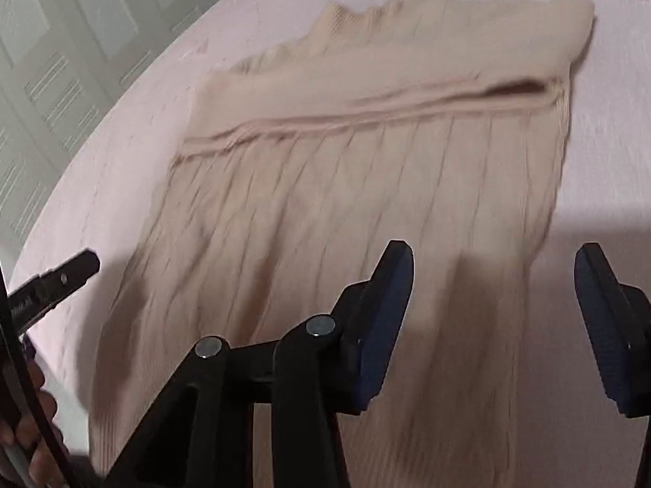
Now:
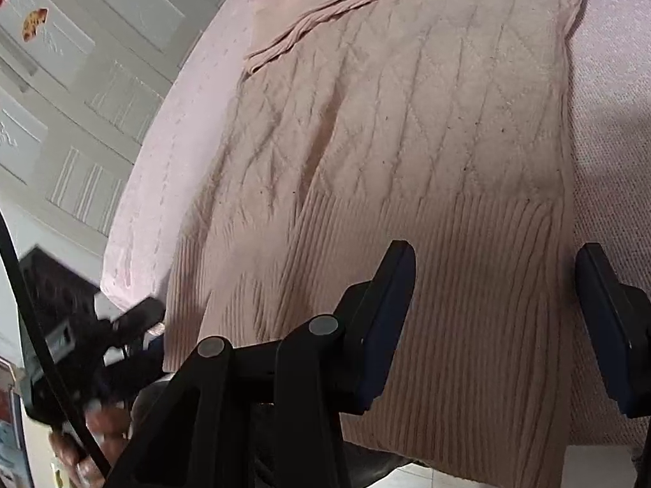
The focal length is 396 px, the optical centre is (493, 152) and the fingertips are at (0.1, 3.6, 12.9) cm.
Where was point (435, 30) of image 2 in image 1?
[387, 217]
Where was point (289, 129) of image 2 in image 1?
[218, 271]
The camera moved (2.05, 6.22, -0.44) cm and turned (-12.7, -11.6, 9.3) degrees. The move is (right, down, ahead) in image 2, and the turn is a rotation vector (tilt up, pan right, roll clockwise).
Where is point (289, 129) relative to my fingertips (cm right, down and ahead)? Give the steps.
Same point in image 1: (218, 271)
Lens distortion: too large to triangulate
Depth ≈ 23.5 cm
Right of the camera ≈ -13.4 cm
Down from the camera ≈ -1.5 cm
From the fingertips = (right, down, depth) - fingertips = (-13.4, -1.5, 23.5) - (0.1, 3.6, 12.9) = (-13.5, -5.1, 10.6) cm
Between the fingers? no
